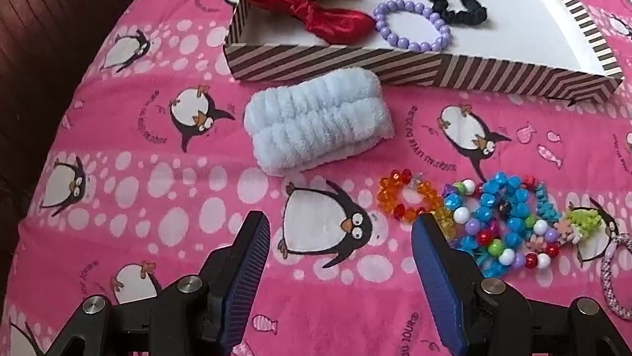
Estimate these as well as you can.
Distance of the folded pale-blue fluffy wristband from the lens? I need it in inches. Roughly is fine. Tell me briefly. About 7 in from the camera.
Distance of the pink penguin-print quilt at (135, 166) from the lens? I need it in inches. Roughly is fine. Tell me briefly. About 8 in from the camera.
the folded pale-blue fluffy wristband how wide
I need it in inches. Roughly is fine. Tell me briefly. Close to 2 in.
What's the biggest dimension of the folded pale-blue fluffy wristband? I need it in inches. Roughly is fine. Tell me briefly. Estimated 3 in.
